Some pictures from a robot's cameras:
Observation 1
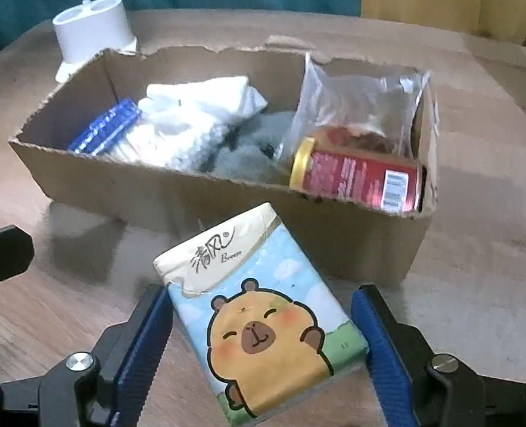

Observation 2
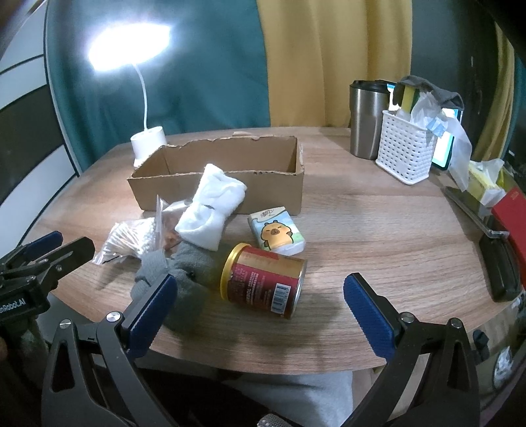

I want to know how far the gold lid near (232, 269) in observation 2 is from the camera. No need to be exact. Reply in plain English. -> Its depth is about 6 in.
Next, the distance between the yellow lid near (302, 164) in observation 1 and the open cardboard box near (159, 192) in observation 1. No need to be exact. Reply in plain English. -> Estimated: 3 in.
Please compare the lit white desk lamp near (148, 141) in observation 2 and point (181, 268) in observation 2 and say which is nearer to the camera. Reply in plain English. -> Point (181, 268) in observation 2.
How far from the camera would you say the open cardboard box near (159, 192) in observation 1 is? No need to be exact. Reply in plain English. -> Around 7 in.
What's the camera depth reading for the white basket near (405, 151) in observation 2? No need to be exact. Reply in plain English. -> I'd estimate 11 in.
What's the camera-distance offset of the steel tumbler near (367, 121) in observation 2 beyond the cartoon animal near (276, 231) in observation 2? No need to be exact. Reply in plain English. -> 4 in farther.
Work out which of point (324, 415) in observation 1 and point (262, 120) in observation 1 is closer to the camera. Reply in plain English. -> Closer: point (324, 415) in observation 1
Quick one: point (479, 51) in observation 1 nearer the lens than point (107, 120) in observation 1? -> No
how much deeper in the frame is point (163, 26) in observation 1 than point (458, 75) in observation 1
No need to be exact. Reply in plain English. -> Point (163, 26) in observation 1 is farther by 5 in.
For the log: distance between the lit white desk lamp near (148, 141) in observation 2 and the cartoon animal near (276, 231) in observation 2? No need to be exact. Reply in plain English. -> About 16 in.
